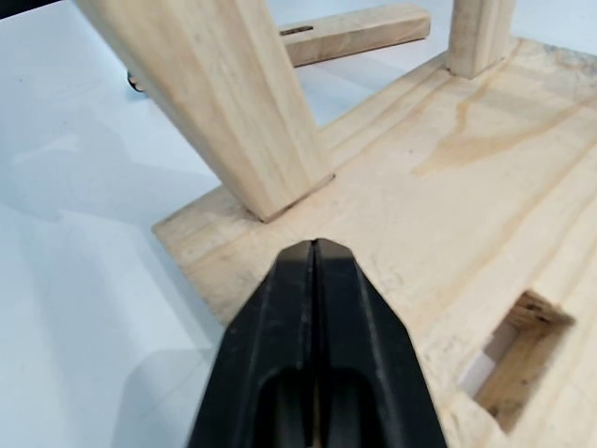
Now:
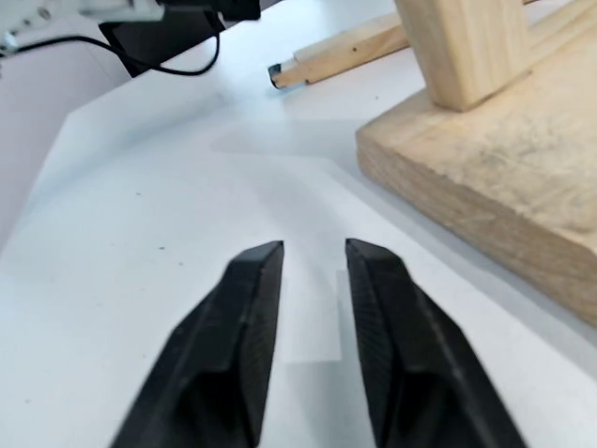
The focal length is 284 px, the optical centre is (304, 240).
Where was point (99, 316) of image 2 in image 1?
out of view
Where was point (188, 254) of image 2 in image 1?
out of view
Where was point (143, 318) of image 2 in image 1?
out of view
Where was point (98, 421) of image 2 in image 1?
out of view
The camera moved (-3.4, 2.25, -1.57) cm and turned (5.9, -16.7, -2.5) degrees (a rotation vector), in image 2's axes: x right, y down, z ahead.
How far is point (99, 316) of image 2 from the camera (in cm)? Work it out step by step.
Same point in image 1: out of view, so can't triangulate
Estimated depth ~ 13.5 cm
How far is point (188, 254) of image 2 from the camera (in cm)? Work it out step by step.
Same point in image 1: out of view, so can't triangulate
Estimated depth ~ 14.5 cm
